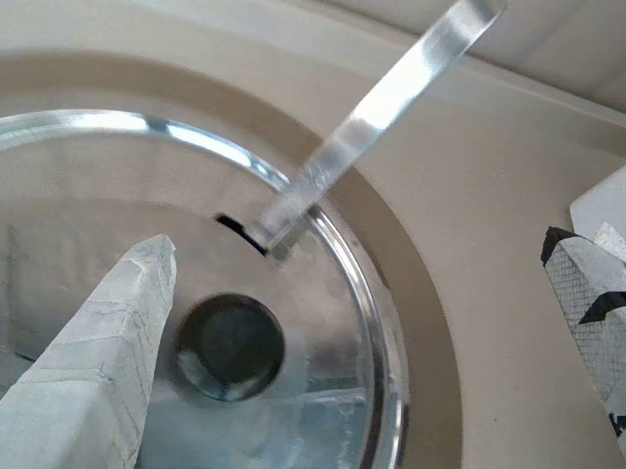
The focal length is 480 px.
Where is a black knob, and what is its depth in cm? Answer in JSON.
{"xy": [230, 346], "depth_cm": 20.2}
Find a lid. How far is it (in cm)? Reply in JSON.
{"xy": [35, 192], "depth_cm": 20.1}
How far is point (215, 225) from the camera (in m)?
0.229
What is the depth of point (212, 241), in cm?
22.6
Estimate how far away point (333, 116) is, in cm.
29.5
